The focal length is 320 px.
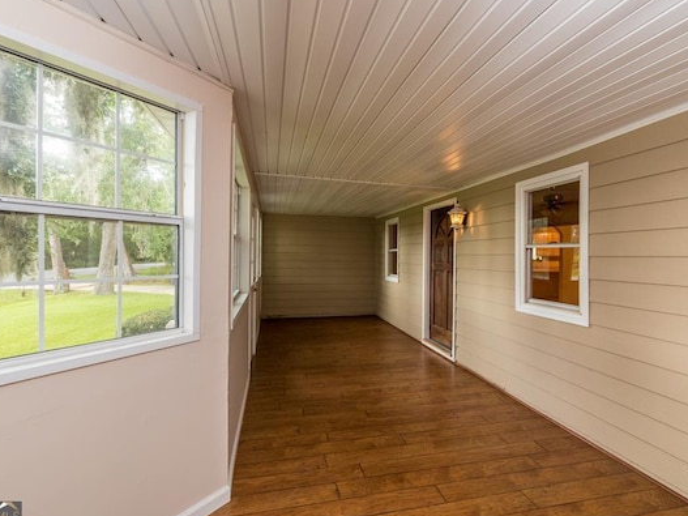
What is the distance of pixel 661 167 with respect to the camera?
1928mm

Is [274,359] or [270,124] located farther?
[274,359]

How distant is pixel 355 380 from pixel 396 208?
3.54m

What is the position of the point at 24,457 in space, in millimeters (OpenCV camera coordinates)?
(-1115, 697, 1184)

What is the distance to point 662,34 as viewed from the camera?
119 cm

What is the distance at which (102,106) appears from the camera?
1406mm

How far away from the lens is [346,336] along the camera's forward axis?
561cm

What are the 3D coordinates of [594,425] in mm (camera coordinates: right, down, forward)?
(1900, 1259, 2367)

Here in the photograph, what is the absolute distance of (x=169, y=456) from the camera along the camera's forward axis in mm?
1605

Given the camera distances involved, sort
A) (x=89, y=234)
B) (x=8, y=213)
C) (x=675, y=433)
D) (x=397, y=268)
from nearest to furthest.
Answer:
(x=8, y=213) < (x=89, y=234) < (x=675, y=433) < (x=397, y=268)

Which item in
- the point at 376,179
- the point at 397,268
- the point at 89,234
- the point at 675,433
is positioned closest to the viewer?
the point at 89,234

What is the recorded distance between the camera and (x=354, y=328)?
244 inches

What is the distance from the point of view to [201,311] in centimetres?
171

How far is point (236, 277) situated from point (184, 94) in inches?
85.0

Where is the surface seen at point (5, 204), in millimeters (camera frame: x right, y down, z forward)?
(-1151, -186, 1135)

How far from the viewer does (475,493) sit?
74.4 inches

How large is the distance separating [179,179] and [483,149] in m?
2.33

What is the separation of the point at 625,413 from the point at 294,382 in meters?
2.88

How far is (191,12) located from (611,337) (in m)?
3.12

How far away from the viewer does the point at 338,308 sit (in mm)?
7364

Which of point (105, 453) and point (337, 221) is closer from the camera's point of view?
point (105, 453)

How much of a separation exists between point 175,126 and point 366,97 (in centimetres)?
104

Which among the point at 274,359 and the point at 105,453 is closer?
the point at 105,453
